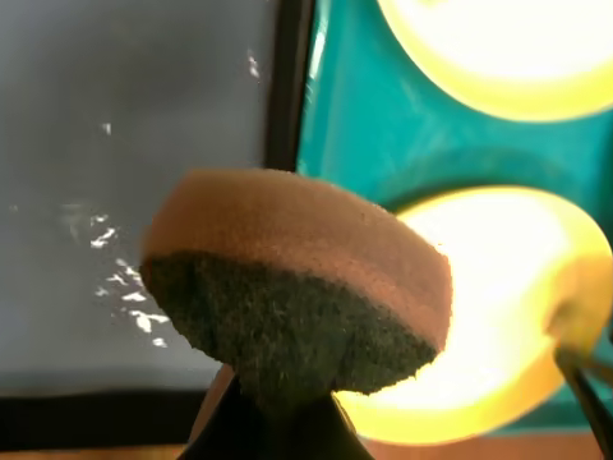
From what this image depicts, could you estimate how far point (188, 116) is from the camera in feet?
0.611

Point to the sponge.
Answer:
(294, 300)

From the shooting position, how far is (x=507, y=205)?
0.235m

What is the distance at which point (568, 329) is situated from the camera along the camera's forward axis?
28.0cm

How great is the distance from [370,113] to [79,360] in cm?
21.4

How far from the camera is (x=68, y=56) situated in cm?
16.7

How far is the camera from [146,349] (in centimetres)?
23.9

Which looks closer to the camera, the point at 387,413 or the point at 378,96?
the point at 378,96

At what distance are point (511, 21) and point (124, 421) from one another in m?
0.310

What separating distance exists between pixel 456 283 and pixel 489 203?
0.052m

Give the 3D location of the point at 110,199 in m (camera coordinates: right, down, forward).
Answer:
(-0.096, -0.015, 0.196)

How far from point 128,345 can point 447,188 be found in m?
0.201

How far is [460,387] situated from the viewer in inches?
11.60

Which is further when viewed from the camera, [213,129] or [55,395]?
[55,395]

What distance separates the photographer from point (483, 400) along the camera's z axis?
301 millimetres

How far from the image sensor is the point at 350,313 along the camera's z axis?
0.067 m

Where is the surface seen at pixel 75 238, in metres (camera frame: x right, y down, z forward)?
(-0.117, 0.004, 0.202)

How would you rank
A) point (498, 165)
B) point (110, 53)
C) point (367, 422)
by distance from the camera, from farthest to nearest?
point (367, 422), point (498, 165), point (110, 53)
